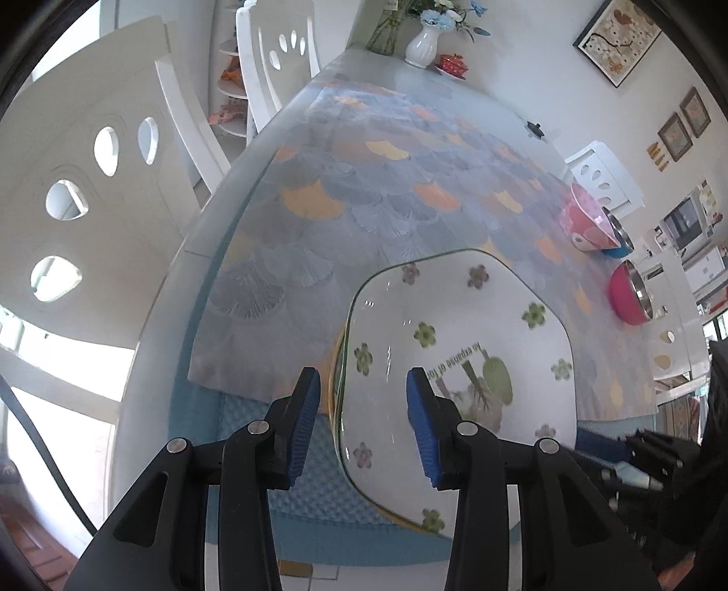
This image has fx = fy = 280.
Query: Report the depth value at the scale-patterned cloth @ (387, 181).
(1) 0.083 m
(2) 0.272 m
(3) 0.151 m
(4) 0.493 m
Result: 2
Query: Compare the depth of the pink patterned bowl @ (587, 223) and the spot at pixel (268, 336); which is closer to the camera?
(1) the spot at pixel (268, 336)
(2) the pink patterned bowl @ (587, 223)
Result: 1
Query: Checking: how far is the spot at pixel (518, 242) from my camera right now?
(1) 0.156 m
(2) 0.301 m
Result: 2
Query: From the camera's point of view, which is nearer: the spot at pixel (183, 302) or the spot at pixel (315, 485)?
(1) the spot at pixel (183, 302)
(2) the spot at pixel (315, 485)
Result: 2
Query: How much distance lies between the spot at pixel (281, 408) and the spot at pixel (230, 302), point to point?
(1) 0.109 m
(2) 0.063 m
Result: 1
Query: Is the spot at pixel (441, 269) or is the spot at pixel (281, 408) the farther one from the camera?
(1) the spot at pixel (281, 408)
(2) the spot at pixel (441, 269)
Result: 2
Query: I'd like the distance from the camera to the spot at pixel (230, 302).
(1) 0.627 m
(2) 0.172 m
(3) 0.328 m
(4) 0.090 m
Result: 2
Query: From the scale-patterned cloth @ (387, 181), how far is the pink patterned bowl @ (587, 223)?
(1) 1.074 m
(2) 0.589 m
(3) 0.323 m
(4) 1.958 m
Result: 3
